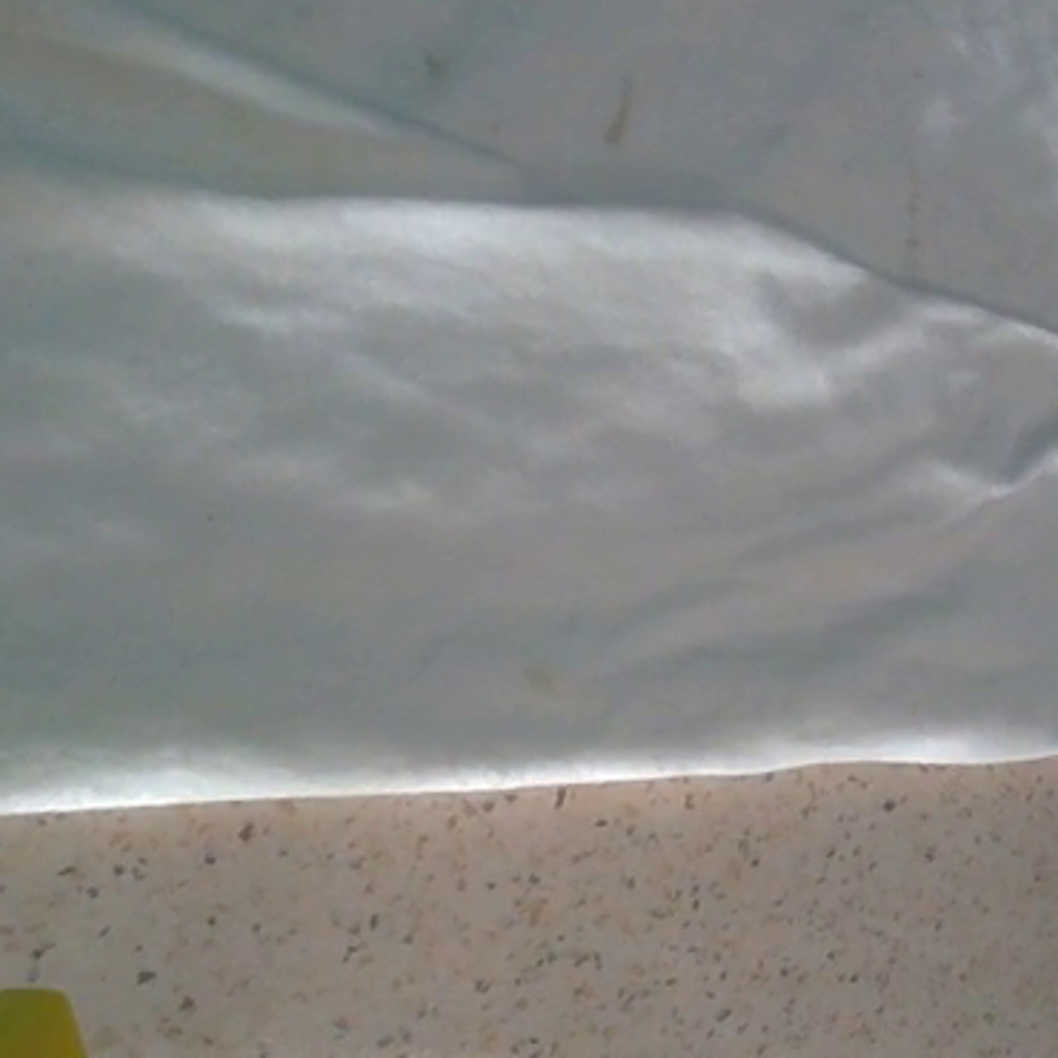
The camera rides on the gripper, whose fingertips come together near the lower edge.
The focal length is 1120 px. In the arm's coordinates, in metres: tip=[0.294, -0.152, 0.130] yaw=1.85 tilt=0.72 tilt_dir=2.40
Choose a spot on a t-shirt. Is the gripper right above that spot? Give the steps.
T-shirt: at (530, 476)
Spot straight below the gripper: (192, 776)
Offset right in the picture ≈ 0.066 m
Offset up in the picture ≈ 0.052 m
Picture right, in the arm's axes = (cos(yaw), sin(yaw)) = (cos(1.85), sin(1.85)) = (-0.276, 0.961)
Picture up, in the arm's axes = (-sin(yaw), cos(yaw)) = (-0.961, -0.276)
Move = offset right × picture right + offset up × picture up = 0.066 × (-0.276, 0.961) + 0.052 × (-0.961, -0.276) = (-0.068, 0.049) m
Goal = tip + move = (0.294, -0.152) + (-0.068, 0.049) = (0.226, -0.103) m
Length of the move = √((-0.068)² + 0.049²) = 0.084 m
Lined up (within 0.02 m)? 0.084 ≥ 0.02, so no
